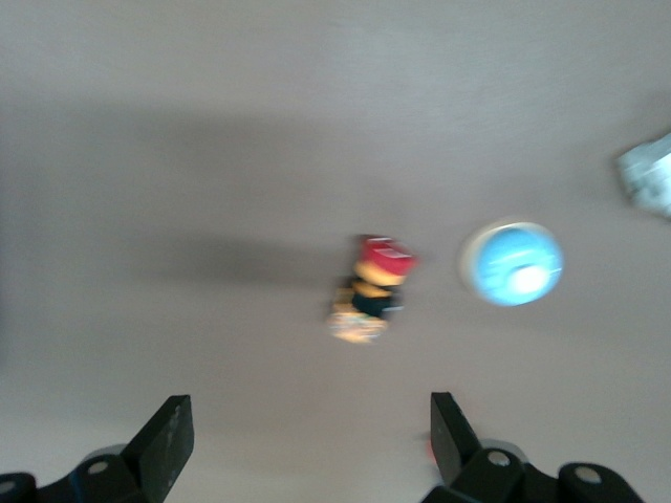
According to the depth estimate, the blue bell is 11 inches from the camera.
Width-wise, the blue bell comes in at 3 inches.
